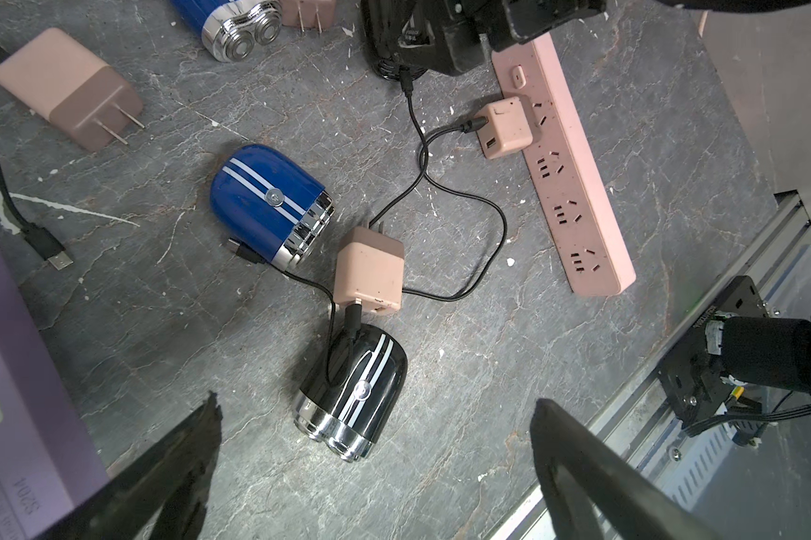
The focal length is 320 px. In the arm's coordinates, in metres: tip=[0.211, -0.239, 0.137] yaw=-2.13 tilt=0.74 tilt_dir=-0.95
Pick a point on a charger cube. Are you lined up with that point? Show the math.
Charger cube: pixel (369, 259)
Going straight down, the gripper lands at: (320, 370)
Error right in the image ≈ 0.026 m
Error up in the image ≈ 0.061 m
Image right, in the arm's axes = (cos(yaw), sin(yaw)) = (cos(-2.13), sin(-2.13)) = (-0.531, -0.848)
Image up, in the arm's axes = (-sin(yaw), cos(yaw)) = (0.848, -0.531)
Move = error right × image right + error up × image up = 0.026 × (-0.531, -0.848) + 0.061 × (0.848, -0.531) = (0.038, -0.054) m
New position = tip + move = (0.211, -0.239) + (0.038, -0.054) = (0.249, -0.293) m
Distance to move = √(0.038² + (-0.054)²) = 0.066 m
Lined up (within 0.02 m)? 0.066 ≥ 0.02, so no
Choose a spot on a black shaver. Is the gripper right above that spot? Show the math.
Black shaver: pixel (347, 395)
Going straight down, the gripper lands at: (320, 370)
Error right in the image ≈ 0.015 m
Error up in the image ≈ -0.012 m
Image right, in the arm's axes = (cos(yaw), sin(yaw)) = (cos(-2.13), sin(-2.13)) = (-0.531, -0.848)
Image up, in the arm's axes = (-sin(yaw), cos(yaw)) = (0.848, -0.531)
Move = error right × image right + error up × image up = 0.015 × (-0.531, -0.848) + (-0.012) × (0.848, -0.531) = (-0.018, -0.006) m
New position = tip + move = (0.211, -0.239) + (-0.018, -0.006) = (0.193, -0.245) m
Distance to move = √((-0.018)² + (-0.006)²) = 0.019 m
Lined up (within 0.02 m)? 0.019 < 0.02, so yes
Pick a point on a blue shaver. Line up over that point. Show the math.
Blue shaver: pixel (271, 204)
Going straight down, the gripper lands at: (320, 370)
Error right in the image ≈ -0.033 m
Error up in the image ≈ 0.089 m
Image right, in the arm's axes = (cos(yaw), sin(yaw)) = (cos(-2.13), sin(-2.13)) = (-0.531, -0.848)
Image up, in the arm's axes = (-sin(yaw), cos(yaw)) = (0.848, -0.531)
Move = error right × image right + error up × image up = -0.033 × (-0.531, -0.848) + 0.089 × (0.848, -0.531) = (0.093, -0.019) m
New position = tip + move = (0.211, -0.239) + (0.093, -0.019) = (0.304, -0.258) m
Distance to move = √(0.093² + (-0.019)²) = 0.095 m
Lined up before moving (within 0.02 m)? 0.095 ≥ 0.02, so no
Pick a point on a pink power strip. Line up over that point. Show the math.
Pink power strip: pixel (590, 245)
Going straight down, the gripper lands at: (320, 370)
Error right in the image ≈ 0.224 m
Error up in the image ≈ 0.083 m
Image right, in the arm's axes = (cos(yaw), sin(yaw)) = (cos(-2.13), sin(-2.13)) = (-0.531, -0.848)
Image up, in the arm's axes = (-sin(yaw), cos(yaw)) = (0.848, -0.531)
Move = error right × image right + error up × image up = 0.224 × (-0.531, -0.848) + 0.083 × (0.848, -0.531) = (-0.049, -0.234) m
New position = tip + move = (0.211, -0.239) + (-0.049, -0.234) = (0.162, -0.473) m
Distance to move = √((-0.049)² + (-0.234)²) = 0.239 m
Lined up before moving (within 0.02 m)? 0.239 ≥ 0.02, so no
